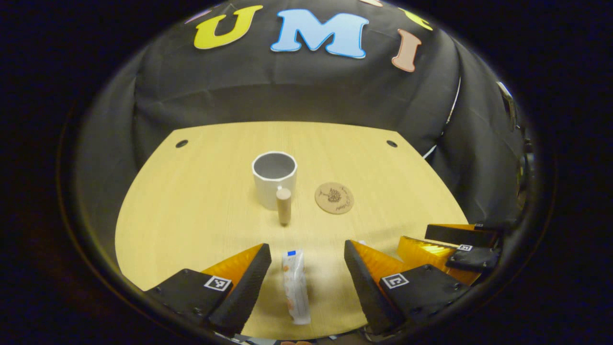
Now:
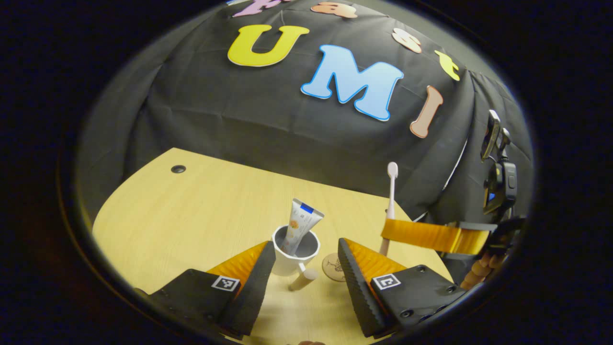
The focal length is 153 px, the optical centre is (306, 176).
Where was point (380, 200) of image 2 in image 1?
[381, 132]
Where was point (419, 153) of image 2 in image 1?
[411, 86]
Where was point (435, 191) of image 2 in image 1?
[439, 124]
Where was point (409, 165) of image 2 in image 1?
[404, 97]
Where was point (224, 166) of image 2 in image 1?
[221, 129]
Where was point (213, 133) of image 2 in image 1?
[205, 106]
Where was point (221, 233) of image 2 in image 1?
[223, 177]
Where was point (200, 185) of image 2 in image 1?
[203, 148]
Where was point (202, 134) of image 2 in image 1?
[195, 111]
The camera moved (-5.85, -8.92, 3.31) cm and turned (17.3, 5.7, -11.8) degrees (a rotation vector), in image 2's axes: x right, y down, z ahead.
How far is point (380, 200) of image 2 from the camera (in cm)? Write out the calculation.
In image 1: (381, 132)
Lens distortion: too large to triangulate
Depth by eye ≈ 74.5 cm
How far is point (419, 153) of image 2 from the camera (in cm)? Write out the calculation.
In image 1: (411, 86)
Lens distortion: too large to triangulate
Depth by eye ≈ 60.1 cm
